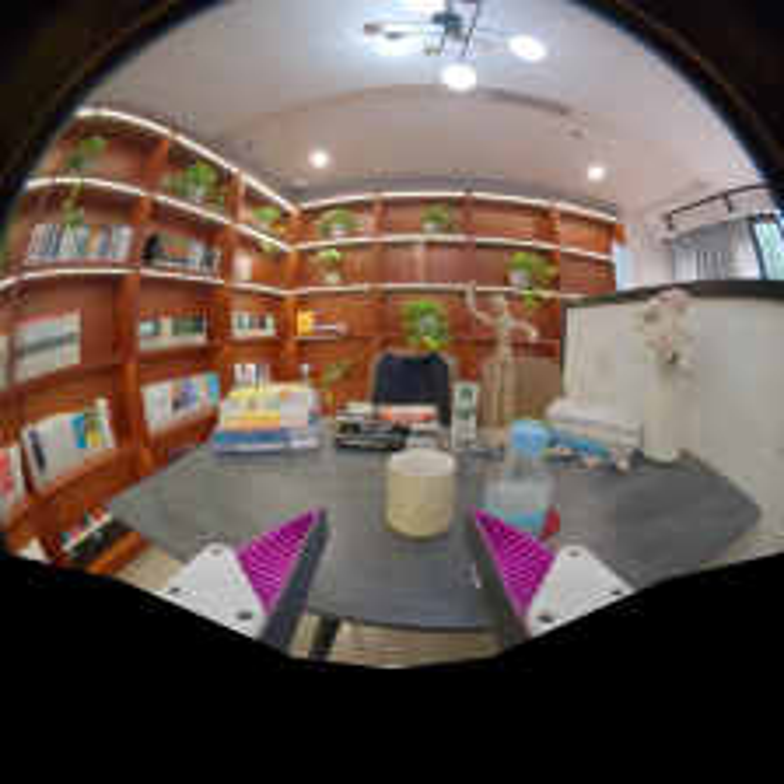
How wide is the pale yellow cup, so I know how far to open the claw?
74 millimeters

